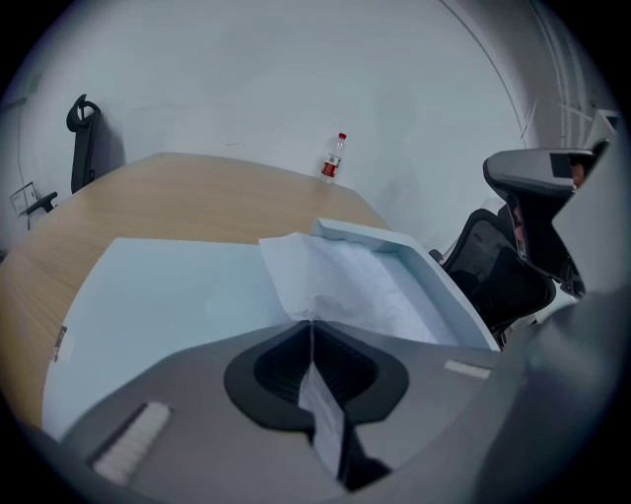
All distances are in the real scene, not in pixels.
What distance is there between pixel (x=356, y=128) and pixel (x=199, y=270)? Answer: roughly 77.5 cm
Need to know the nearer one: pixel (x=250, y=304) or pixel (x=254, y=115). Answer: pixel (x=250, y=304)
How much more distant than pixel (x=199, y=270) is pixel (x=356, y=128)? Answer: roughly 40.6 cm
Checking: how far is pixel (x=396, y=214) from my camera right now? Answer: roughly 89.5 cm
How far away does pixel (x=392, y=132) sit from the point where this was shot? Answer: roughly 56.4 cm
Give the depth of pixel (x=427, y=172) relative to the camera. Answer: roughly 71.8 cm
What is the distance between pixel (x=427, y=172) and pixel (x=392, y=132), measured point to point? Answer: roughly 36.1 cm
